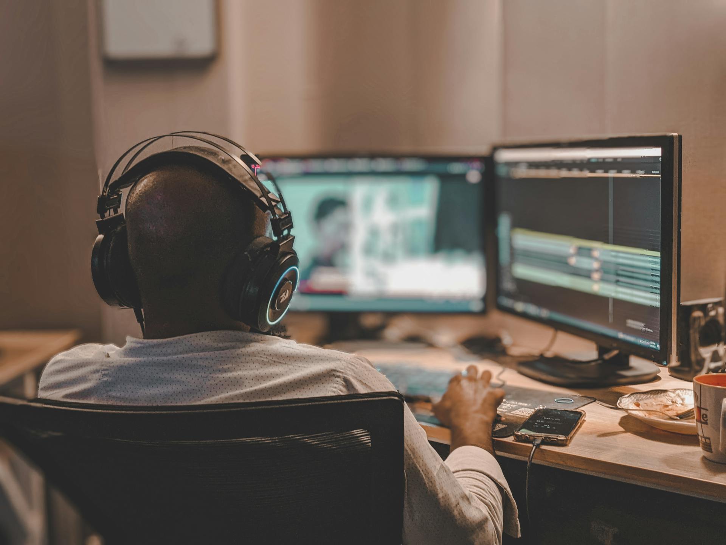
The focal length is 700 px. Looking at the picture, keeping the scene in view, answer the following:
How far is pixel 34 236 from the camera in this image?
7.18ft

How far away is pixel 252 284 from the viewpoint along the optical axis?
2.88 feet

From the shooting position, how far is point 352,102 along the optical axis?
83.3 inches

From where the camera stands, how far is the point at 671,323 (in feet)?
4.02

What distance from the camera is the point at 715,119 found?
137cm

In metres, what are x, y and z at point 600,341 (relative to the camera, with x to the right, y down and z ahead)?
(0.48, 0.14, 1.43)

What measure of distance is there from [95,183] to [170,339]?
1.37m

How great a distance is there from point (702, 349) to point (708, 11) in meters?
0.68

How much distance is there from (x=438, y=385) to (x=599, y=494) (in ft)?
1.36

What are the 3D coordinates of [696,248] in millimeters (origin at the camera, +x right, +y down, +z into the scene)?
(644, -47, 1355)

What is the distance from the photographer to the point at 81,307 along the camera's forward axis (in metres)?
2.20

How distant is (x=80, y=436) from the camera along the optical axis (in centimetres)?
77

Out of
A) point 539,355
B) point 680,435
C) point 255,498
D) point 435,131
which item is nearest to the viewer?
point 255,498

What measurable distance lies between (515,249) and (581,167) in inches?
13.5

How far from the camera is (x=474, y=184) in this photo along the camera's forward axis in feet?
6.11

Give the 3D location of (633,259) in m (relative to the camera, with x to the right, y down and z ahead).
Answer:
(0.51, -0.03, 1.31)

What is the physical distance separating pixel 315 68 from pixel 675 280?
1307 mm

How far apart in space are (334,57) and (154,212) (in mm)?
1370

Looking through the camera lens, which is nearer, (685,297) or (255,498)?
(255,498)

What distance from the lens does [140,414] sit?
2.35 feet

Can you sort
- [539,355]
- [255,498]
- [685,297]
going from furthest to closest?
[539,355]
[685,297]
[255,498]

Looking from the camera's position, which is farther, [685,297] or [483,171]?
[483,171]

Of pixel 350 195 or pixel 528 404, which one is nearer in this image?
pixel 528 404
